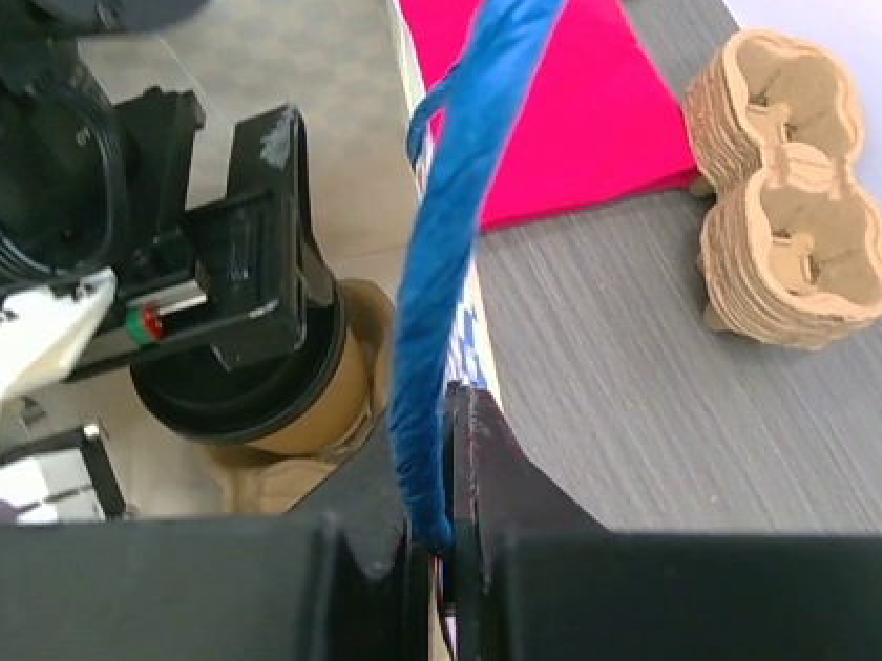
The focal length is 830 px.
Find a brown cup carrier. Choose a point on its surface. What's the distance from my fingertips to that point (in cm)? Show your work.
Where the fingertips would meet: at (449, 409), depth ≈ 14.9 cm
Brown cup carrier: at (794, 246), depth ≈ 55.6 cm
Forward = object depth - fingertip depth = 55.6 - 14.9 = 40.7 cm
Right of the fingertips ≈ 22.6 cm
Down from the fingertips ≈ -6.1 cm
Straight-line distance = √(forward² + right² + down²) = √(40.7² + 22.6² + (-6.1)²) = 47.0 cm
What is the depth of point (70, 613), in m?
0.03
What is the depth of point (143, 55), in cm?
28.3
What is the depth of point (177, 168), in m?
0.22
